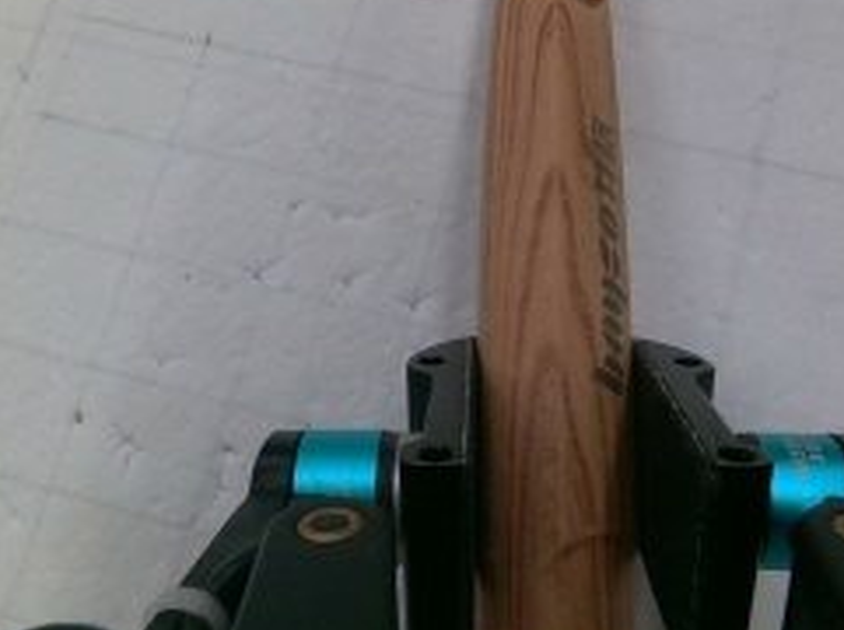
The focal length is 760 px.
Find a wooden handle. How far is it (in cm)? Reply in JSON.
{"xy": [555, 271], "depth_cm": 8.3}
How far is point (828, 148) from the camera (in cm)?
12.1
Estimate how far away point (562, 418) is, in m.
0.080
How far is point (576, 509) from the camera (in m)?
0.077
